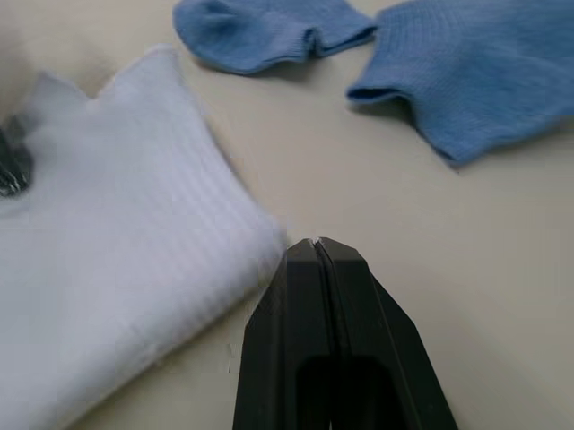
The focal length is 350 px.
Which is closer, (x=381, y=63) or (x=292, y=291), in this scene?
(x=292, y=291)

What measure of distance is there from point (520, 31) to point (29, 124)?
0.21 metres

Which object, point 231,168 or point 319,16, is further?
point 319,16

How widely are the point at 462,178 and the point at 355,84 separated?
0.06 meters

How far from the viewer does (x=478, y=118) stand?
0.14 metres

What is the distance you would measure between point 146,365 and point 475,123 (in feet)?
0.46

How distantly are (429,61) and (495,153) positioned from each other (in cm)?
4.8

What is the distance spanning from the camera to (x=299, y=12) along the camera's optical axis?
20.3cm

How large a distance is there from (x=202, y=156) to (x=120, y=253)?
41mm

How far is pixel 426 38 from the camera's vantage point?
0.518 ft

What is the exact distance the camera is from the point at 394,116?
0.15 meters

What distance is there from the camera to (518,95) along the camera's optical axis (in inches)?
5.35

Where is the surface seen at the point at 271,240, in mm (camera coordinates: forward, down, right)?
(96, 8, -4)

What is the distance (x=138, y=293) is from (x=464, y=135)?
4.98 inches

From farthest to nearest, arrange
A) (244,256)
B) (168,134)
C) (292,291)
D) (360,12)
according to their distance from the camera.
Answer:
(360,12), (168,134), (244,256), (292,291)

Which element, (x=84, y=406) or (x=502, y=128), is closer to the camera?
(x=84, y=406)

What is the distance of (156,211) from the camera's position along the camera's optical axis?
0.11 meters

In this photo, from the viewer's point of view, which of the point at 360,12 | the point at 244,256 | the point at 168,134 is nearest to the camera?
the point at 244,256

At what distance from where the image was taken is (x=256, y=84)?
166mm

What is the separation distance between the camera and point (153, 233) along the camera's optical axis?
4.04 inches

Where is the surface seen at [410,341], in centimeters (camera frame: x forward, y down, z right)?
(6.1, 2.3, 2.2)

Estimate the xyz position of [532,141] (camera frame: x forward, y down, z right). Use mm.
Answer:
(135, -28, 96)

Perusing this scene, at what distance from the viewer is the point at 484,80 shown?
14.4 cm
